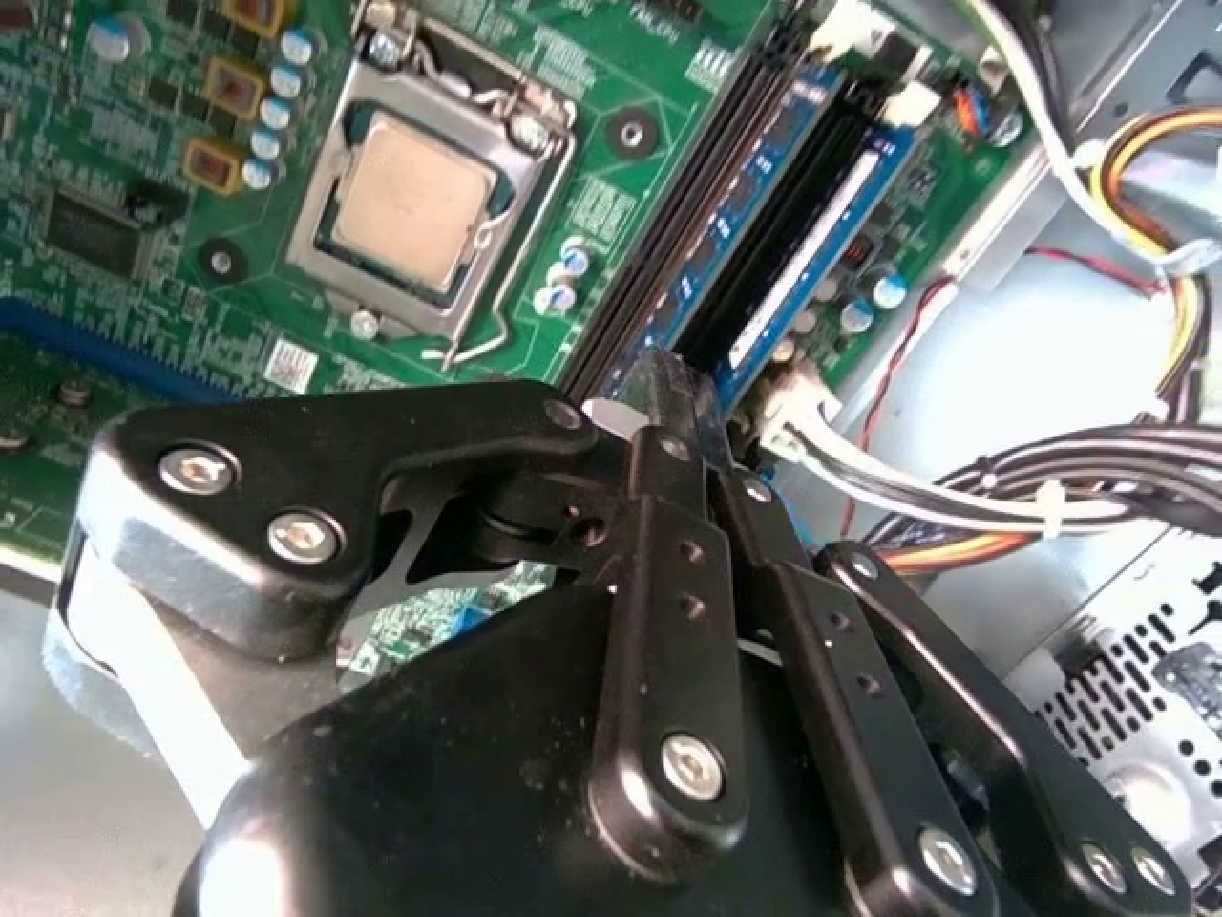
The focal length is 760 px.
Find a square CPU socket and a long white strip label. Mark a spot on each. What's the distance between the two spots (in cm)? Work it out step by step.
Square CPU socket: at (413, 195), depth ≈ 17.3 cm
Long white strip label: at (867, 163), depth ≈ 15.7 cm
Difference across the image ≈ 9.9 cm
Depth difference = 17.3 − 15.7 = 1.6 cm
Straight-line distance = √(difference across the image² + depth difference²) = √(9.9² + 1.6²) = 10.0 cm
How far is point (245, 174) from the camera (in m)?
0.168
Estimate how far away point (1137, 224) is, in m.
0.161
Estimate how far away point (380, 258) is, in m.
0.181
